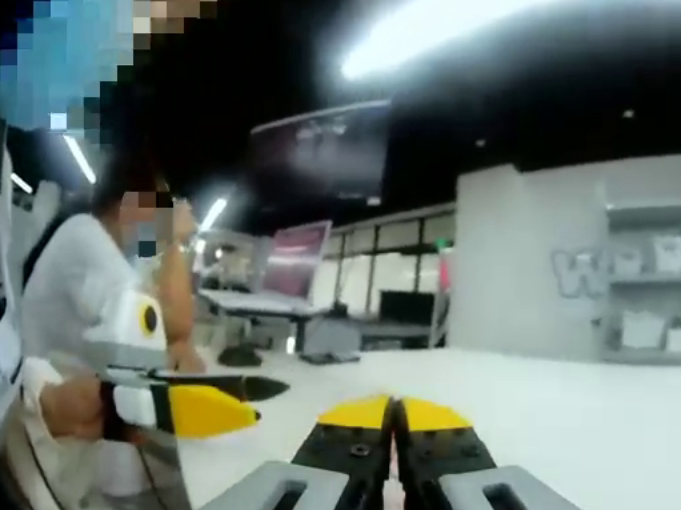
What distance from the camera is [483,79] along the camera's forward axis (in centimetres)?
213.3

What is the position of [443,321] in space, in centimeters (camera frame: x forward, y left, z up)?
(366.2, -140.8, -92.9)

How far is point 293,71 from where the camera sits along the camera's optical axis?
2285 millimetres

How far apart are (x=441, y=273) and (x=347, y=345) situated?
6.632 ft

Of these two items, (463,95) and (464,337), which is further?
(464,337)

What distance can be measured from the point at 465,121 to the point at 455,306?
2.450 metres

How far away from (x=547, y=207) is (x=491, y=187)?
921 mm

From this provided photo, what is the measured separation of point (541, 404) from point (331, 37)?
264.2 cm

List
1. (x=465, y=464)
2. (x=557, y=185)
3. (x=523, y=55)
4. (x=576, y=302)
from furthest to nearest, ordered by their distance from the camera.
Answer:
(x=557, y=185), (x=576, y=302), (x=523, y=55), (x=465, y=464)

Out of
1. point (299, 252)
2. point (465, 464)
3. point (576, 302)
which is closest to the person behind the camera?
point (465, 464)

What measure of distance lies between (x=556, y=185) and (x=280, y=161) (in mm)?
3595

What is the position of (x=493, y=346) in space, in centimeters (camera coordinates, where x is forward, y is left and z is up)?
(307.5, -191.6, -117.7)

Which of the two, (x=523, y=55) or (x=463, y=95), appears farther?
(x=463, y=95)

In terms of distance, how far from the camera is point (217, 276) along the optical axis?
486.0 centimetres

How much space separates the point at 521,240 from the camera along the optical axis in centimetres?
312.0

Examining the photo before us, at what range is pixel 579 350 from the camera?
2.214 metres

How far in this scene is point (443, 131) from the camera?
3.079m

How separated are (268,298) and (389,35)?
1.824m

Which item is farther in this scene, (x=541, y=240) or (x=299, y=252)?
(x=541, y=240)

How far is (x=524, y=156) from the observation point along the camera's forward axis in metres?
2.965

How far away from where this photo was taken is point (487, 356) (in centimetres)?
106.4

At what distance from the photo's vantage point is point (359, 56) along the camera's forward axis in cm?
173.2

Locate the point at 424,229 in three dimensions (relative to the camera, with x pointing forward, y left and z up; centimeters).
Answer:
(457.8, -139.7, 43.1)
